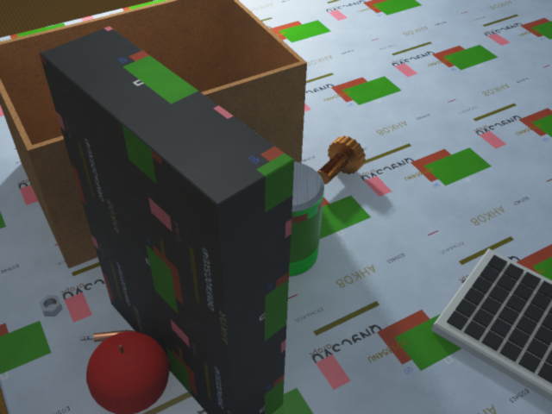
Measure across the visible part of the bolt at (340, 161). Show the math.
True size ≈ 4.2 cm
Endpoints: (327, 149), (351, 172)
Size in the image = √((351 − 327)² + (172 − 149)²) = 33 px
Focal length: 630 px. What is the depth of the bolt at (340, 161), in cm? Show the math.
Depth = focal length × true size ÷ size in the image = 630 × 4.2 ÷ 33 = 80.2 cm
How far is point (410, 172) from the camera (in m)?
0.815
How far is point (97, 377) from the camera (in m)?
0.542
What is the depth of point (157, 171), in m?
0.388
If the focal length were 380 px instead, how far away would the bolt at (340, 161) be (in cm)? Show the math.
Depth = focal length × true size ÷ size in the image = 380 × 4.2 ÷ 33 = 48.4 cm
